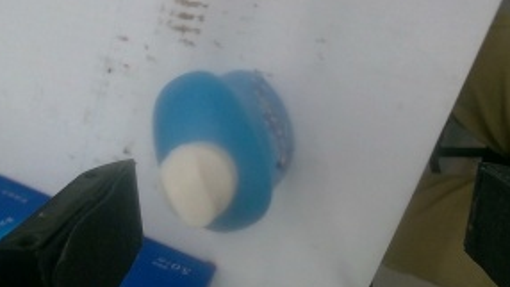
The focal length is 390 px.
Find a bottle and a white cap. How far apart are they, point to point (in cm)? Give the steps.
Bottle: at (223, 131), depth: about 17.7 cm
White cap: at (198, 173), depth: about 15.5 cm
Difference across the image: about 2.0 cm
Depth difference = 17.7 - 15.5 = 2.2 cm
Straight-line distance = sqrt(difference across the image^2 + depth difference^2) = sqrt(2.0^2 + 2.2^2) = 3.0 cm
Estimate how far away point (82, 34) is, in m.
0.35
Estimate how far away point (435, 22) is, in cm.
31.1
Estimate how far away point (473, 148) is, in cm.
80.3
